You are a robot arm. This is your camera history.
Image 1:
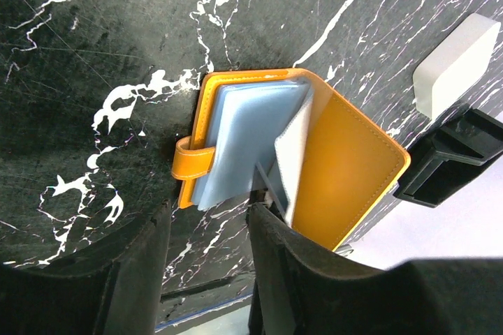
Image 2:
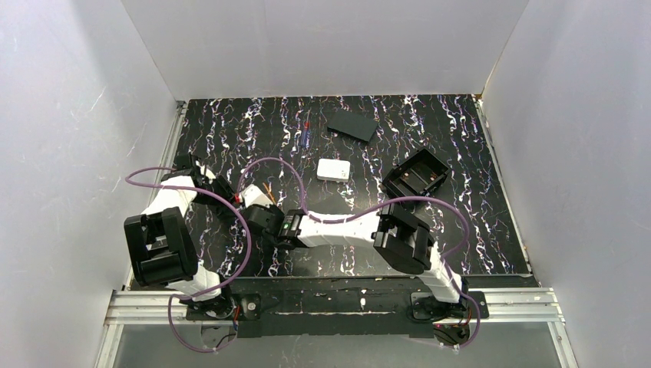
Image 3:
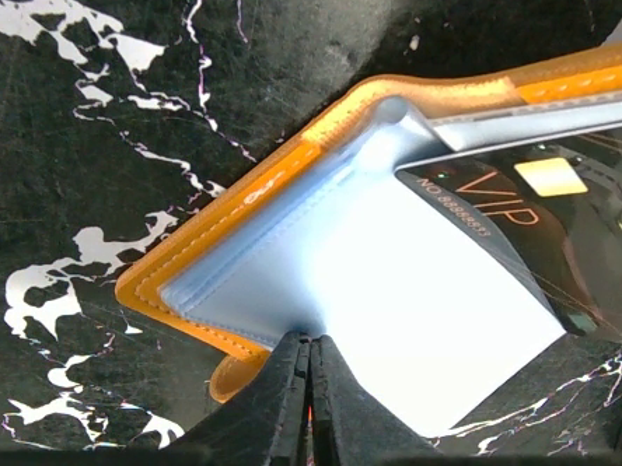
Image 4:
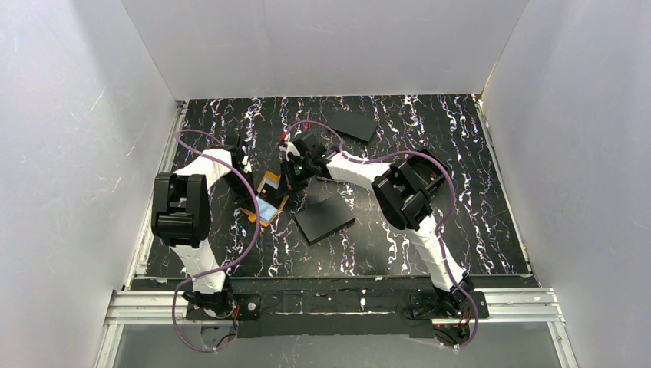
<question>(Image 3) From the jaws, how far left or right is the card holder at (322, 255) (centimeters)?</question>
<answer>right: 0.4 centimeters</answer>
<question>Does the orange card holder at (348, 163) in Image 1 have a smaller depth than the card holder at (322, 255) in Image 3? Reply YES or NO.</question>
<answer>NO</answer>
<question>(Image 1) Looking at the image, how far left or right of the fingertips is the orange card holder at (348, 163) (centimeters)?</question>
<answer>right: 8.2 centimeters</answer>
